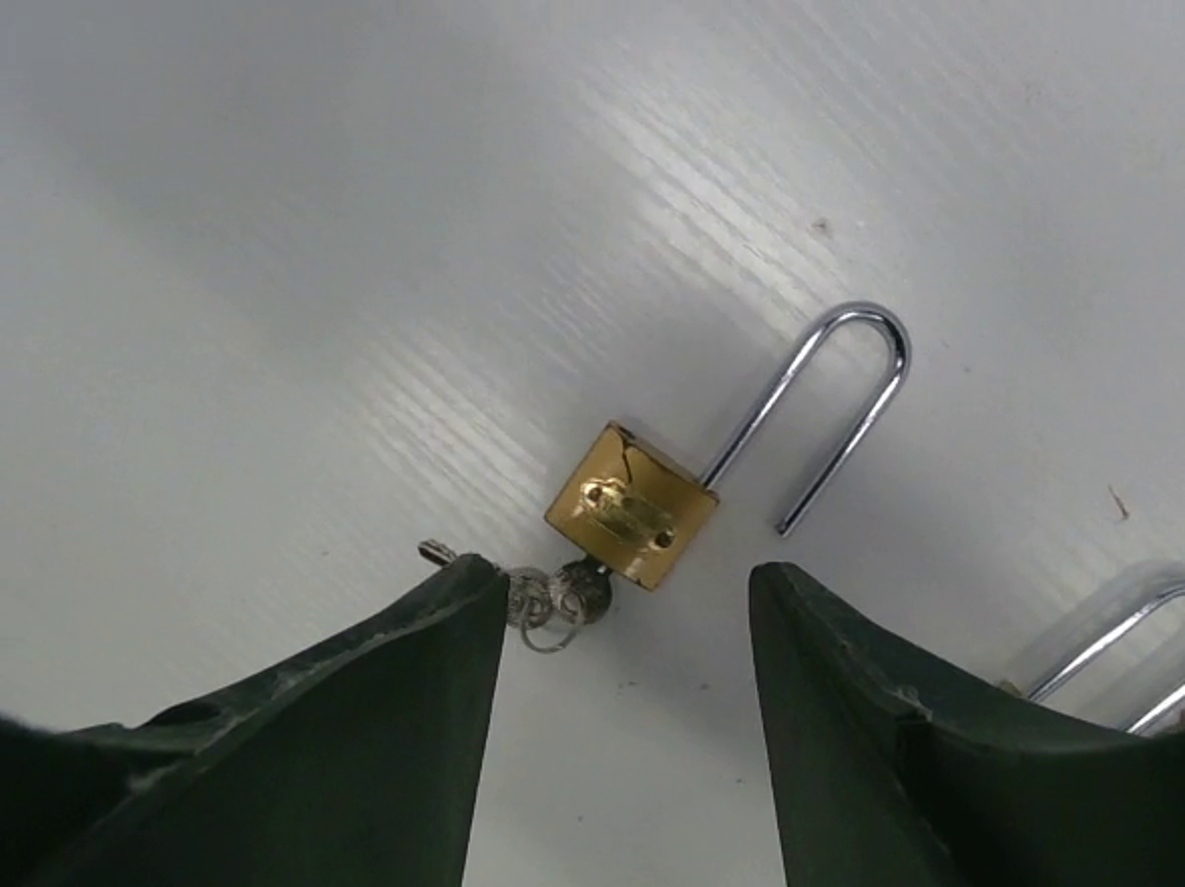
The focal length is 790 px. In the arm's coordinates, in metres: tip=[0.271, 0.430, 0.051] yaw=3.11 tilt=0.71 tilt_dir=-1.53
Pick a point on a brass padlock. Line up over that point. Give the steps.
Brass padlock: pixel (639, 506)
Spot straight below the gripper: (633, 541)
Gap right in the image ≈ 0.002 m
Gap up in the image ≈ 0.008 m
Image right, in the arm's axes = (cos(yaw), sin(yaw)) = (cos(3.11), sin(3.11)) = (-1.000, 0.032)
Image up, in the arm's axes = (-sin(yaw), cos(yaw)) = (-0.032, -1.000)
Move = gap right × image right + gap up × image up = 0.002 × (-1.000, 0.032) + 0.008 × (-0.032, -1.000) = (-0.002, -0.008) m
Target = tip + move = (0.271, 0.430) + (-0.002, -0.008) = (0.269, 0.422) m
Length of the move = √((-0.002)² + (-0.008)²) = 0.008 m
Lined up already (within 0.02 m)? 0.008 < 0.02, so yes
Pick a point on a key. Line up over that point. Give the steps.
Key: pixel (559, 595)
Spot straight below the gripper: (633, 541)
Gap right in the image ≈ -0.018 m
Gap up in the image ≈ -0.015 m
Image right, in the arm's axes = (cos(yaw), sin(yaw)) = (cos(3.11), sin(3.11)) = (-1.000, 0.032)
Image up, in the arm's axes = (-sin(yaw), cos(yaw)) = (-0.032, -1.000)
Move = gap right × image right + gap up × image up = -0.018 × (-1.000, 0.032) + (-0.015) × (-0.032, -1.000) = (0.018, 0.014) m
Target = tip + move = (0.271, 0.430) + (0.018, 0.014) = (0.289, 0.444) m
Length of the move = √(0.018² + 0.014²) = 0.023 m
Lined up already (within 0.02 m)? 0.023 ≥ 0.02, so no
